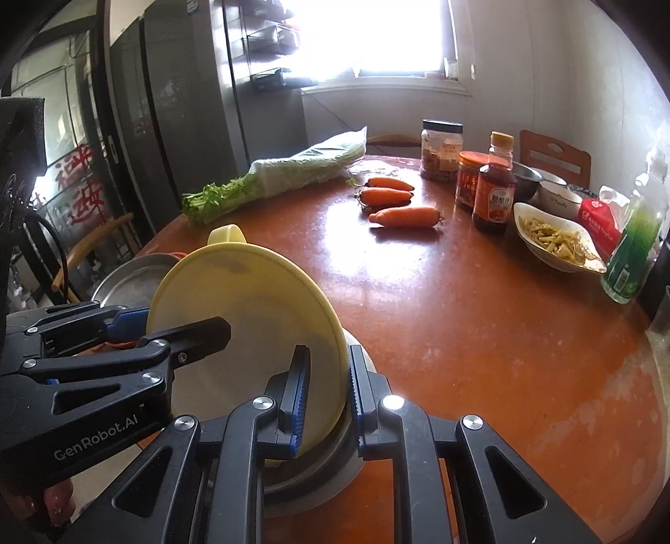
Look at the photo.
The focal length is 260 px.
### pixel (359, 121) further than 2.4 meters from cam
No

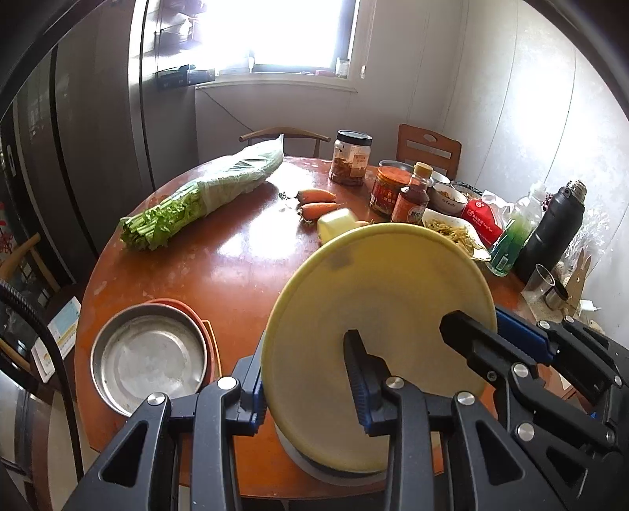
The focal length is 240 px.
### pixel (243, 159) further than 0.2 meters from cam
Yes

